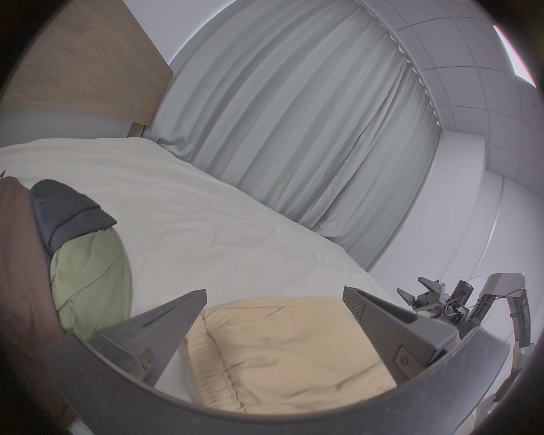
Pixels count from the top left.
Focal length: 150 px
Input: quick check: the point at x=227, y=104 or the point at x=371, y=204 closer to cam?
Output: The point at x=227, y=104.
Input: Identify the one closer to the camera: the point at x=151, y=122 or the point at x=297, y=108.
Output: The point at x=151, y=122.
Input: Looking from the camera, how much further away is the point at x=237, y=179 than the point at x=305, y=268?
Output: 0.544 meters.
Input: How far is the point at x=231, y=171 away from the point at x=151, y=122?
Output: 0.628 meters.
